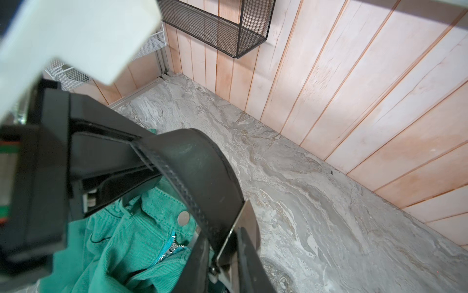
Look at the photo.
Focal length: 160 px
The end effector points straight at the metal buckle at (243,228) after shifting 0.009 metres to the right and 0.009 metres up.
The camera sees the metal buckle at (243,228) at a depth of 0.090 metres.
